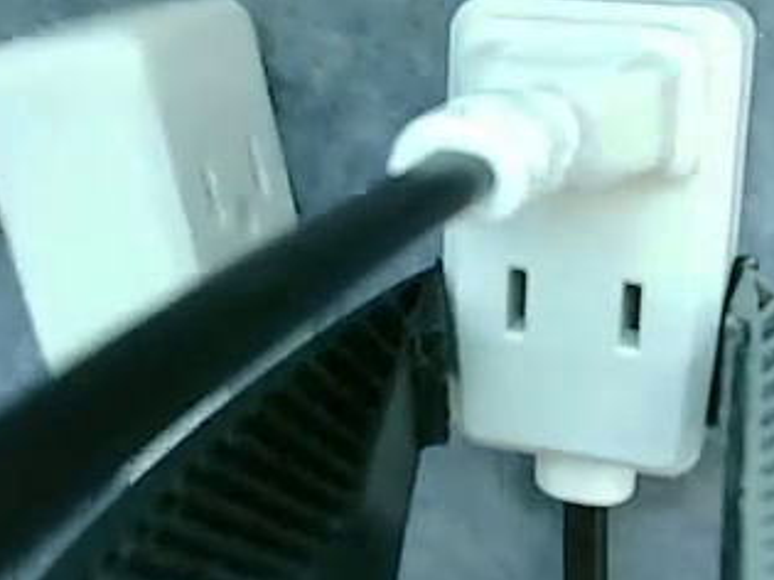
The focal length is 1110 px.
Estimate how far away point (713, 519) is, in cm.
13.4
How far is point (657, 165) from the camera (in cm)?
10.9
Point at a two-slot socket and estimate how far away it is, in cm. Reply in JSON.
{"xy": [514, 276], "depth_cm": 12.3}
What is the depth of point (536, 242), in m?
0.119
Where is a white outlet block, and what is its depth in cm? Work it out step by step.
Position in the image: (586, 296)
Edge pixels: (446, 242), (733, 255)
Apparent size = √((733 − 446)² + (255 − 242)²) = 287 px
Real size ≈ 3.1 cm
Distance = focal length × real size / apparent size = 1110 × 3.1 / 287 = 12.0 cm
